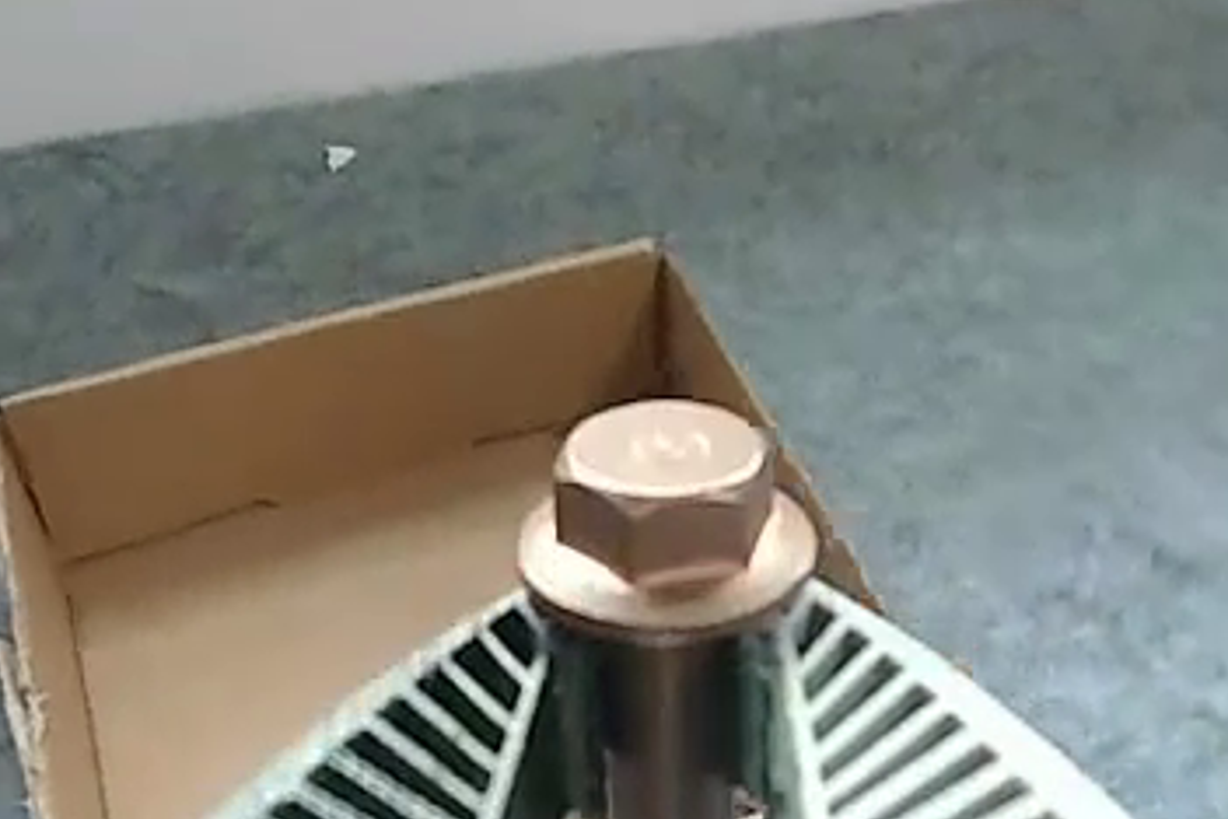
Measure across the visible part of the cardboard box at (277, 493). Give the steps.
Actual size ≈ 15.9 cm
Opposite edges: (4, 694), (610, 248)
Apparent size = √((610 − 4)² + (694 − 248)²) = 752 px
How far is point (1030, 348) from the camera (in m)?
0.43
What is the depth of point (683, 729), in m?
0.11
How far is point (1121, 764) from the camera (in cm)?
33.6
